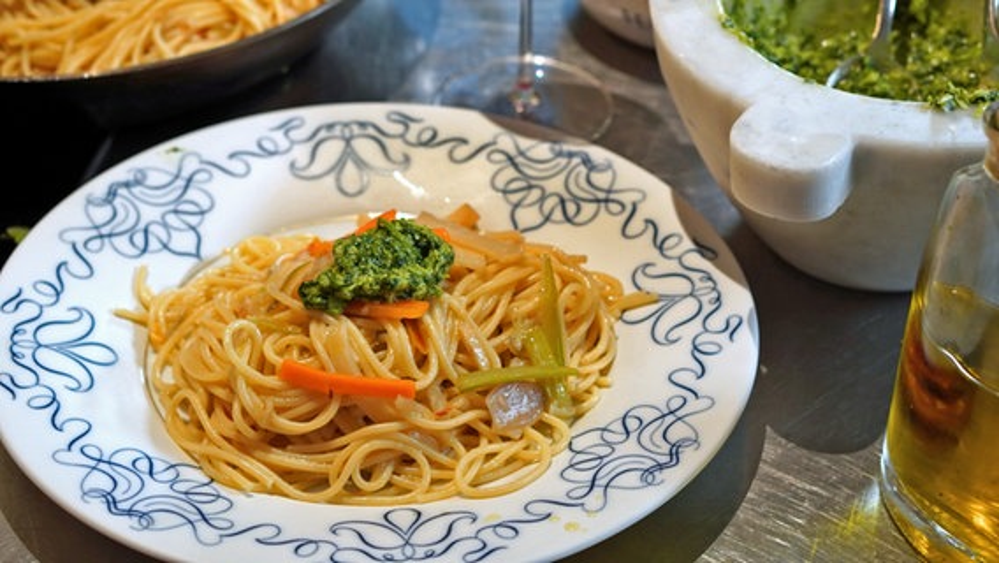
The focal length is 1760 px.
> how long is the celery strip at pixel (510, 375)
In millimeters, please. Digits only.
40
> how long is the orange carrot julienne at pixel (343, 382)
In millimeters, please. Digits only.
46
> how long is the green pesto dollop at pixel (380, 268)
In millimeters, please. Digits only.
54
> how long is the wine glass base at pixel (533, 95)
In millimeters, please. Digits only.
75
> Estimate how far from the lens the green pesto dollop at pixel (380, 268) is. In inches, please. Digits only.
23.2
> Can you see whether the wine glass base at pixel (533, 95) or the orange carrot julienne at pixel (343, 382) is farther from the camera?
wine glass base
